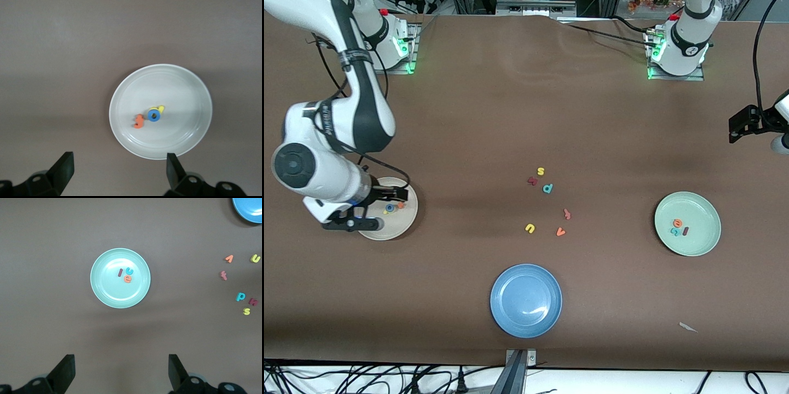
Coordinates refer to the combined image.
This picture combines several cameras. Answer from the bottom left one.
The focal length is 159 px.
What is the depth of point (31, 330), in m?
0.568
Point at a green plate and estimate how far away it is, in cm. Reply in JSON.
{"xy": [108, 285], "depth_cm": 54.0}
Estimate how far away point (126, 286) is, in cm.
54.2
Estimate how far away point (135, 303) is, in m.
0.536
